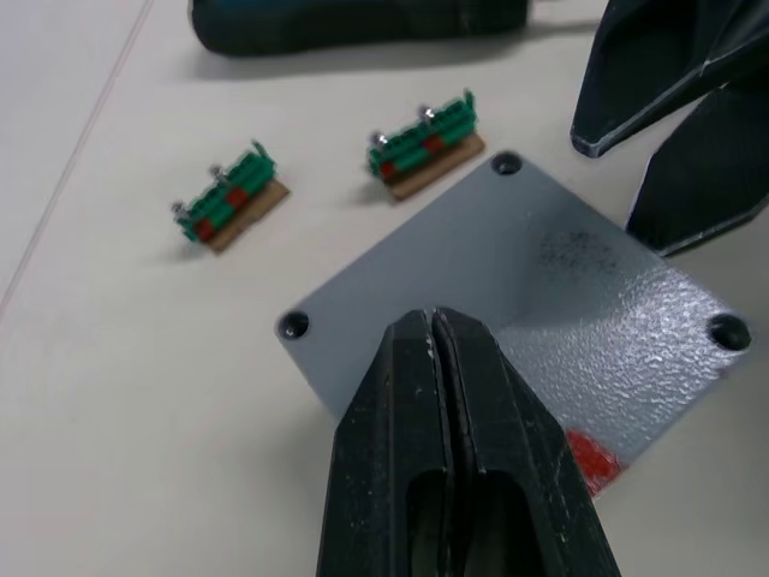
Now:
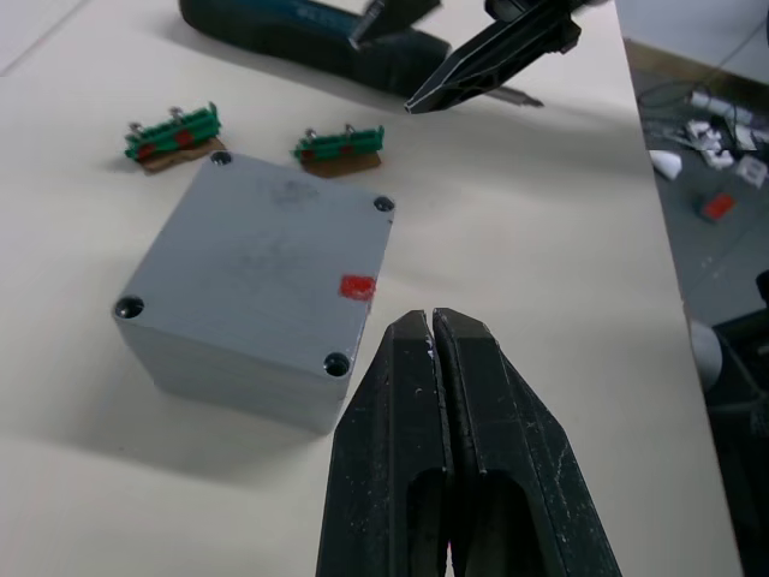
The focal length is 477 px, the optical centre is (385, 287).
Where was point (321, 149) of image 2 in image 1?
[399, 154]
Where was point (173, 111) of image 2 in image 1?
[214, 171]
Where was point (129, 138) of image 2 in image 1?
[178, 222]
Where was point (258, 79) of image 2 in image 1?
[305, 87]
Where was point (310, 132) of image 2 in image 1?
[378, 137]
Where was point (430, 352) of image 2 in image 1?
on the gripper
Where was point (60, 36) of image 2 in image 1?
[99, 122]
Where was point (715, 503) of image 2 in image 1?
out of view
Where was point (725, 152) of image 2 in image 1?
out of view
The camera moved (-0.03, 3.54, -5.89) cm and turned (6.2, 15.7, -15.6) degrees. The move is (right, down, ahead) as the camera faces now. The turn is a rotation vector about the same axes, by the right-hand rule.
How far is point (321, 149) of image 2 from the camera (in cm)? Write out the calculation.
In image 1: (399, 154)
Lens distortion: small
Without the rotation = (399, 154) rotated by (-6.2, -15.7, 15.6) degrees = (297, 197)
Shift in y = 197 - 149 = 48 px
Pixels from centre = 197 - 287 = -90 px
Depth = (focal length * move down - pixels from centre * move ahead) / shift = (477 * 3.54 - (-90) * (-5.89)) / 48 = (1688.58 - 530.1) / 48 = 1158.48 / 48 = 24.1 cm
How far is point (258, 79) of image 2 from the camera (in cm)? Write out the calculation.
In image 1: (305, 87)
Lens distortion: small
Without the rotation = (305, 87) rotated by (-6.2, -15.7, 15.6) degrees = (223, 101)
Shift in x = 223 - 258 = -35 px
Pixels from centre = 223 - 385 = -162 px
Depth = (focal length * move right - pixels from centre * move ahead) / shift = (477 * (-0.03) - (-162) * (-5.89)) / (-35) = (-14.31 - 954.18) / (-35) = -968.49 / (-35) = 27.7 cm
